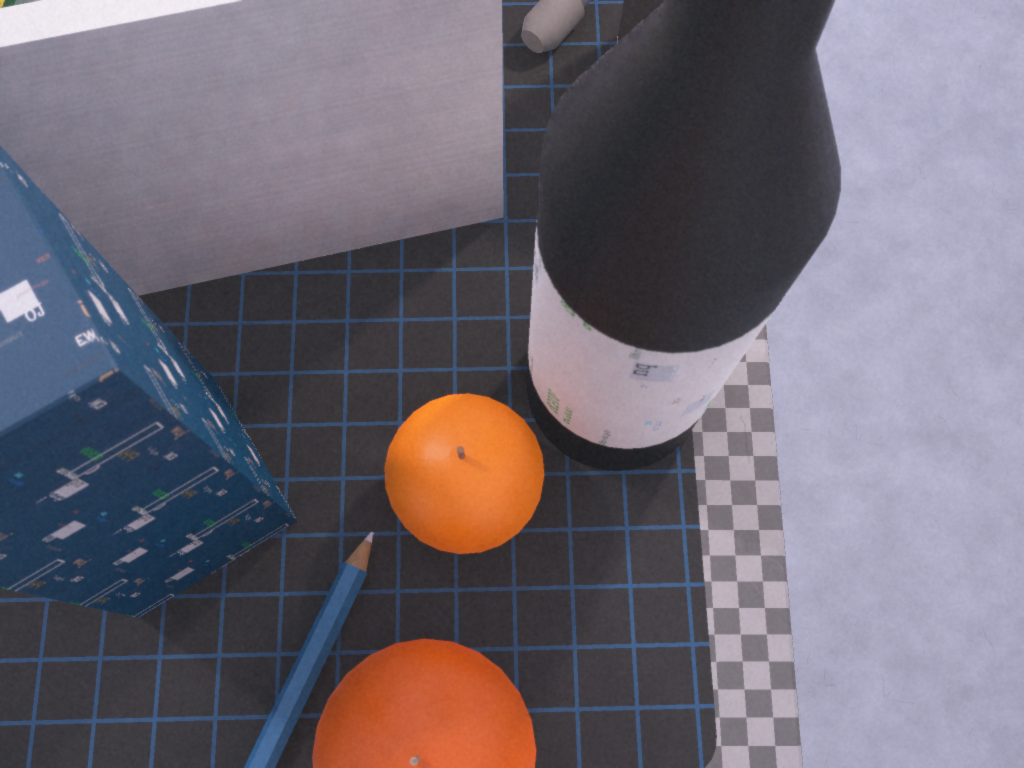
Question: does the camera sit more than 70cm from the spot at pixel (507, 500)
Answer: no

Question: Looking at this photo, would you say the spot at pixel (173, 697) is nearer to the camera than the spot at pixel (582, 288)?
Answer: no

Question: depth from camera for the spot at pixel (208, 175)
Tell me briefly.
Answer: Around 36.5cm.

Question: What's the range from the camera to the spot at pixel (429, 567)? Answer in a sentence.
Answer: It's 40.5cm away.

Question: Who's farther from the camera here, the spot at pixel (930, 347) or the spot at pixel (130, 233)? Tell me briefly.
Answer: Farther: the spot at pixel (930, 347)

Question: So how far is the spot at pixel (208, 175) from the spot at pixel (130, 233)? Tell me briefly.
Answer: Roughly 4.9cm.

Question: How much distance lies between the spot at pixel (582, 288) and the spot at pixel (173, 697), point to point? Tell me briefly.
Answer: ~24.8cm

